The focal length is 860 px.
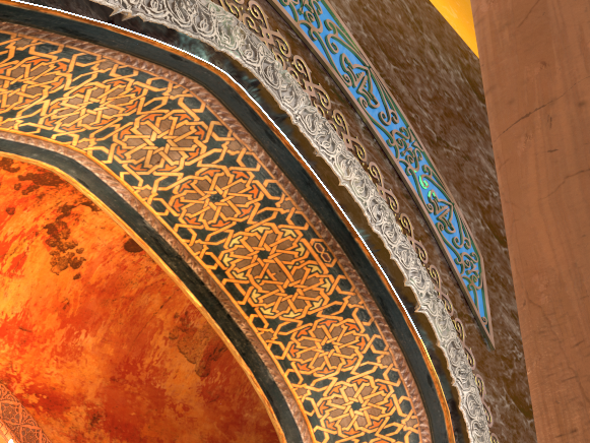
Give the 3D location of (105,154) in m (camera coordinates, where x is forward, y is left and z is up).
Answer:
(4.71, 0.90, 0.31)

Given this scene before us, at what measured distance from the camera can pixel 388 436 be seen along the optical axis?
4.87 metres

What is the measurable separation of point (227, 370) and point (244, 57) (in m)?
4.31

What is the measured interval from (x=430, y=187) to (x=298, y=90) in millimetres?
1421

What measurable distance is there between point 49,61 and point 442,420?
2554 mm

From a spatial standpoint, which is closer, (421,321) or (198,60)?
(198,60)

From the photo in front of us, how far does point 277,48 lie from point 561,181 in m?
3.83

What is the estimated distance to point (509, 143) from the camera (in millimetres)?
1050

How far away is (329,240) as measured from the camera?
185 inches

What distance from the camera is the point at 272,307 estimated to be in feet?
16.5

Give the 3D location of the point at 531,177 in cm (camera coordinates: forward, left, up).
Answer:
(101, -27, 6)

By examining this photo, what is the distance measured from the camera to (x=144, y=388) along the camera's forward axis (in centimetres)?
745

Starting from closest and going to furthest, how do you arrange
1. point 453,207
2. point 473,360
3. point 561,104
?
point 561,104 → point 473,360 → point 453,207

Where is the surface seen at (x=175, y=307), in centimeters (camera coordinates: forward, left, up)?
(747, 94, -71)

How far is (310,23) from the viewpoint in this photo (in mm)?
5025

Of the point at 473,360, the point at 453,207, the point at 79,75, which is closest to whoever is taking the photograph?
the point at 79,75

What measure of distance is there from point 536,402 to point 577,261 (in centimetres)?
16

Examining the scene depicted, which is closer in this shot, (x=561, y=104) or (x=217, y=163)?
(x=561, y=104)

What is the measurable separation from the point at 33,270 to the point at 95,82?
2908mm

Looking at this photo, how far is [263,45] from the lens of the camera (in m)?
4.38

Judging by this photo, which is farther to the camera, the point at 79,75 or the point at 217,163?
the point at 217,163

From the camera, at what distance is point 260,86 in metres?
4.41

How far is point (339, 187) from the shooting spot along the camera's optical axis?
15.2 ft
